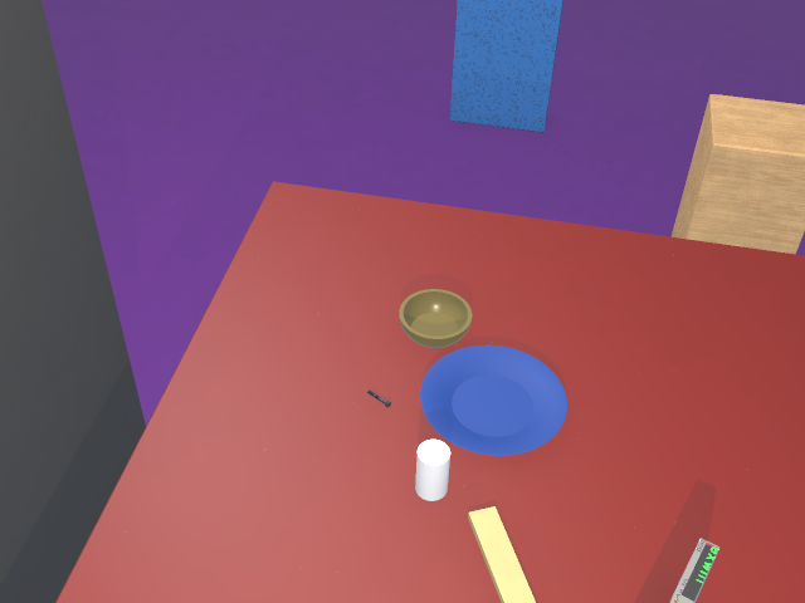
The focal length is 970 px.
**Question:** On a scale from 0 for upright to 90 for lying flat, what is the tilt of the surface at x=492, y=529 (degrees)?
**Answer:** 90

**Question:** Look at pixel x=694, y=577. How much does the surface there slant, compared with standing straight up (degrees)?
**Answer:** 90

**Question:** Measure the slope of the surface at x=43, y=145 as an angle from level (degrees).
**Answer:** 90

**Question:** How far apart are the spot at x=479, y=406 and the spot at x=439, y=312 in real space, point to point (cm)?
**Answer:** 14

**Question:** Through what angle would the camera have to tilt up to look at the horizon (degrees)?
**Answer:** 43

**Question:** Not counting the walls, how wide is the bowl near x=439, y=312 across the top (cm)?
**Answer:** 7

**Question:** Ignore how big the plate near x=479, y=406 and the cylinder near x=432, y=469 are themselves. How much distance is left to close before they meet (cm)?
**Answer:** 3

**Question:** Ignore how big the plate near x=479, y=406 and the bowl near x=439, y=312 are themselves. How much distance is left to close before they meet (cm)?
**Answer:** 1

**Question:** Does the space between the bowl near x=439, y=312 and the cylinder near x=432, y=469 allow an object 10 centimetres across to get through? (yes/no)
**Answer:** Yes

